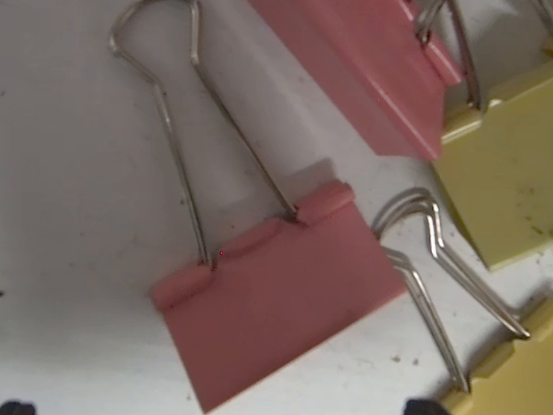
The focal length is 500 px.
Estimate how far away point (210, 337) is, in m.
0.11
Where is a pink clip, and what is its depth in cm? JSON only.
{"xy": [331, 1], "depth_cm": 9.5}
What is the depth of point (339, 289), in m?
0.11
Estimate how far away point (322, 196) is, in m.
0.12
